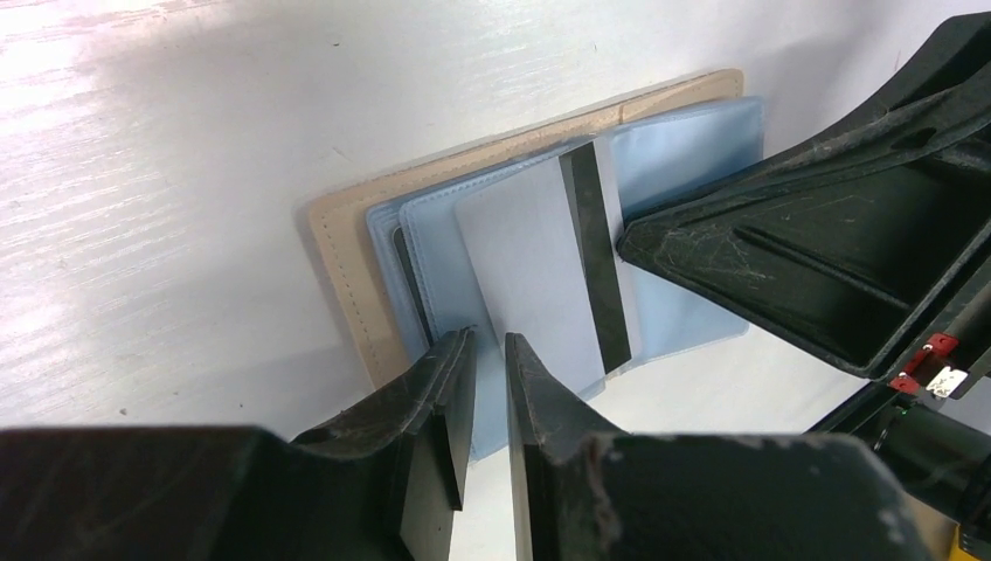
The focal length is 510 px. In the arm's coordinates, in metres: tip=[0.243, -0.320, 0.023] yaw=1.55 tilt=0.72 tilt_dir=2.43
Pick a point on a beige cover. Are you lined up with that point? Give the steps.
Beige cover: pixel (339, 209)
Going straight down, the gripper lands at: (473, 331)
Gap right in the image: about -0.036 m
Gap up in the image: about 0.040 m
Image right, in the arm's axes = (cos(yaw), sin(yaw)) = (cos(1.55), sin(1.55)) = (0.021, 1.000)
Image up, in the arm's axes = (-sin(yaw), cos(yaw)) = (-1.000, 0.021)
Move = gap right * image right + gap up * image up = -0.036 * (0.021, 1.000) + 0.040 * (-1.000, 0.021) = (-0.041, -0.035) m
Target = tip + move = (0.243, -0.320) + (-0.041, -0.035) = (0.202, -0.355) m
Distance to move = sqrt((-0.041)^2 + (-0.035)^2) = 0.054 m
Lined up (within 0.02 m)? 0.054 >= 0.02, so no
